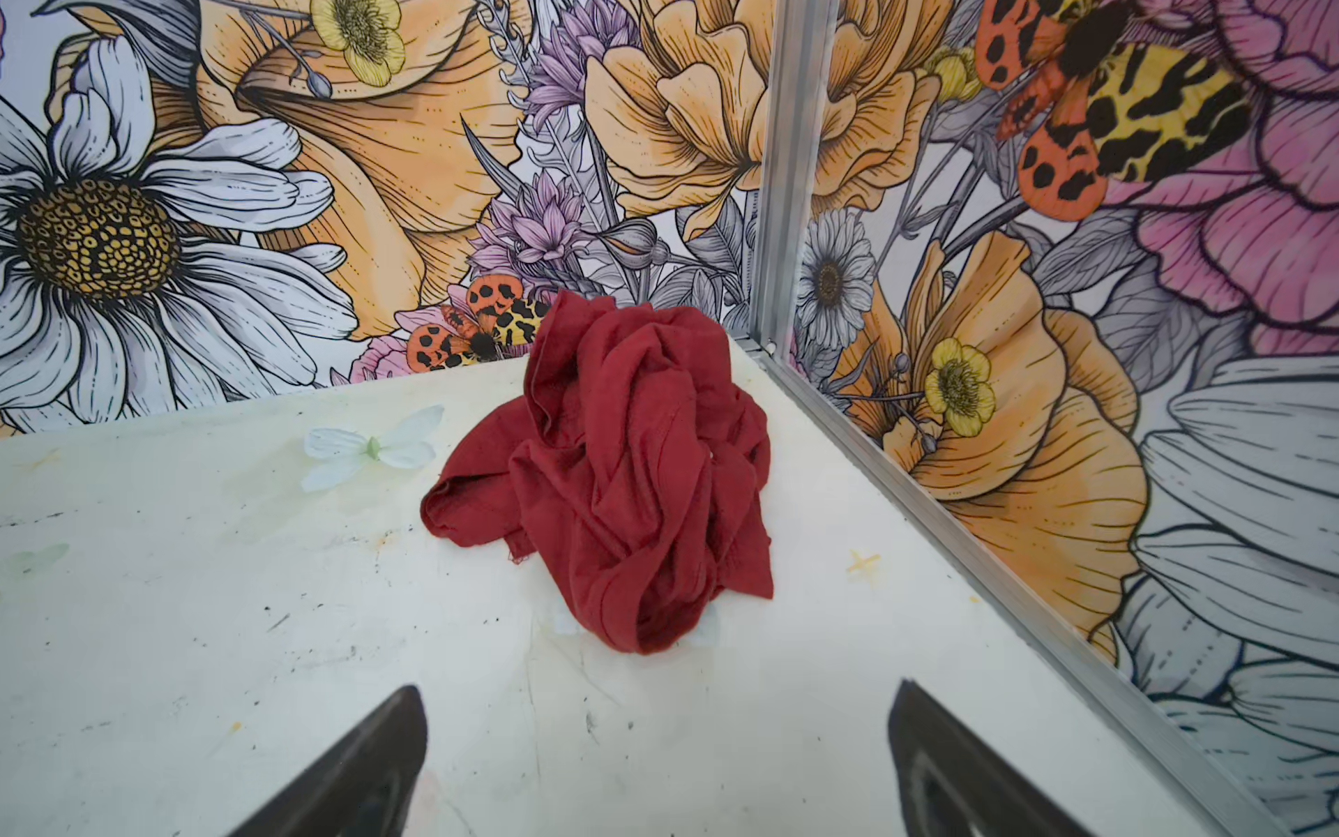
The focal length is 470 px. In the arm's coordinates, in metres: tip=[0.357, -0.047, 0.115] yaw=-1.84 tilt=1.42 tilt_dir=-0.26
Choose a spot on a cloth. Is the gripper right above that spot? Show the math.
Cloth: pixel (629, 472)
Going straight down, the gripper lands: below the image
Gap right in the image: about -0.013 m
Gap up in the image: about 0.125 m
Image right, in the arm's axes = (cos(yaw), sin(yaw)) = (cos(-1.84), sin(-1.84)) = (-0.266, -0.964)
Image up, in the arm's axes = (-sin(yaw), cos(yaw)) = (0.964, -0.266)
Move = gap right * image right + gap up * image up = -0.013 * (-0.266, -0.964) + 0.125 * (0.964, -0.266) = (0.124, -0.021) m
New position = tip + move = (0.357, -0.047) + (0.124, -0.021) = (0.481, -0.068) m
Distance to move = sqrt(0.124^2 + (-0.021)^2) = 0.126 m
Lined up (within 0.02 m)? 0.126 >= 0.02, so no
